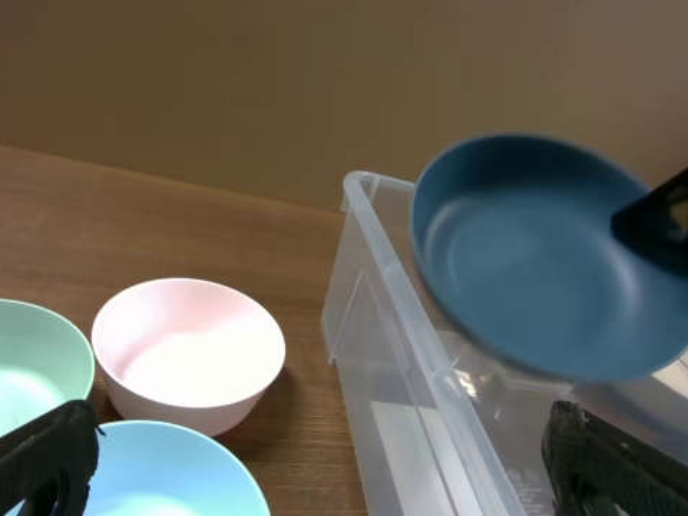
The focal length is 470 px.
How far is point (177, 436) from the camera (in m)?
0.235
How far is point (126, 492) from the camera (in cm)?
23.8
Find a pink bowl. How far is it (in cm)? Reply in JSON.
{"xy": [187, 337], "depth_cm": 34.5}
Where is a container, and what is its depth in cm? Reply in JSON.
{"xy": [447, 410], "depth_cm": 18.8}
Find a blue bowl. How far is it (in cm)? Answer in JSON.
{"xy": [585, 314], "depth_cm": 29.1}
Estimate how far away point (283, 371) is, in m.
0.359
